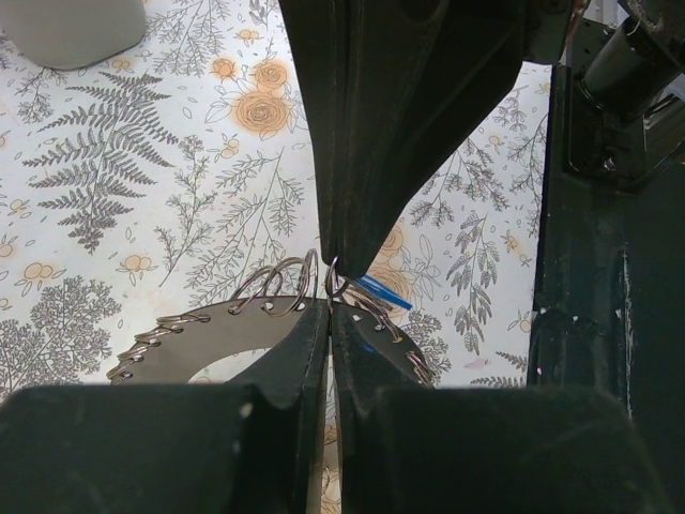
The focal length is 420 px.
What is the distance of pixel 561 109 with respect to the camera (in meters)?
0.38

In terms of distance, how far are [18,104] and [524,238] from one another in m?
0.39

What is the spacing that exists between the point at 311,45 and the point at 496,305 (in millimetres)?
244

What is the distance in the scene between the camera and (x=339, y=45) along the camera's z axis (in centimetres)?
8.9

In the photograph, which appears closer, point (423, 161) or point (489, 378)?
point (423, 161)

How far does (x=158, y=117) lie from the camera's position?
12.60 inches

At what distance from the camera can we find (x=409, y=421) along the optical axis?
37 mm

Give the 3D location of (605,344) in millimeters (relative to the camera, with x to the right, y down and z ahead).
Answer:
(190, 58, 291)

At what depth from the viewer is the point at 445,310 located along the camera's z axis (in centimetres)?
28.6

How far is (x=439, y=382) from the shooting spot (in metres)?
0.27

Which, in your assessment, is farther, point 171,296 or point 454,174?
point 454,174

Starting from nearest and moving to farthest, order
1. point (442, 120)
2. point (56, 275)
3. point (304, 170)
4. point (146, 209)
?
point (442, 120) < point (56, 275) < point (146, 209) < point (304, 170)

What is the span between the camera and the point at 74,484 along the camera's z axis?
0.03 metres

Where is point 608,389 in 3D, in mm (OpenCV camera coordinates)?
(184, 86, 279)

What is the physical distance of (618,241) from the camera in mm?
327

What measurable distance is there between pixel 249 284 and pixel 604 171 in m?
0.30

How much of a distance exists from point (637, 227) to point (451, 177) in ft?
0.52
